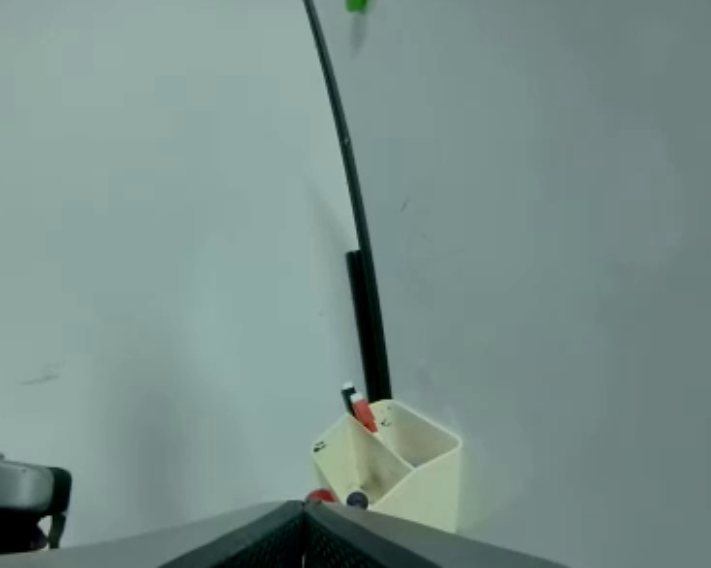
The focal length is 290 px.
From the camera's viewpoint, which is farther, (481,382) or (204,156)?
(204,156)

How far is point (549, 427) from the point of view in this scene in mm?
140

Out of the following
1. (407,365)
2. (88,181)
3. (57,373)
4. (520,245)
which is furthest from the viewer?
(88,181)

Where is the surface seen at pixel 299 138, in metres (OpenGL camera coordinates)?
(-0.141, 0.397, -0.772)

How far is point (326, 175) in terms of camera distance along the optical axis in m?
0.80

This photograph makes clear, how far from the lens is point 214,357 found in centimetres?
61.1

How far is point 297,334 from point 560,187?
2.132ft

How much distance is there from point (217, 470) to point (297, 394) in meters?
0.28

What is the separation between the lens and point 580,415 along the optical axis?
0.12 m

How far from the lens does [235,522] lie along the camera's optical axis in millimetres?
70

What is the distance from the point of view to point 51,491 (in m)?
0.07

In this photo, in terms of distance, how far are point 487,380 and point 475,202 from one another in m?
0.11

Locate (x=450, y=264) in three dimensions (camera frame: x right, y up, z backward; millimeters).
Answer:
(66, 15, -208)

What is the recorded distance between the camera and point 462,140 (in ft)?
0.60

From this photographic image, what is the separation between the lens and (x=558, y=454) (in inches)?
5.22

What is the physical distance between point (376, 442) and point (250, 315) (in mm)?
512

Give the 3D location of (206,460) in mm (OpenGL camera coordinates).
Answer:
(-360, -420, -565)

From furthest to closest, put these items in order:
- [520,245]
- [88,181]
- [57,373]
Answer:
[88,181]
[57,373]
[520,245]

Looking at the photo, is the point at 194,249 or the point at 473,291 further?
the point at 194,249

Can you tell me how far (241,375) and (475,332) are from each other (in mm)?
593

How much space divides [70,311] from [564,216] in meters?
0.81

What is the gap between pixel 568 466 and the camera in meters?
0.13
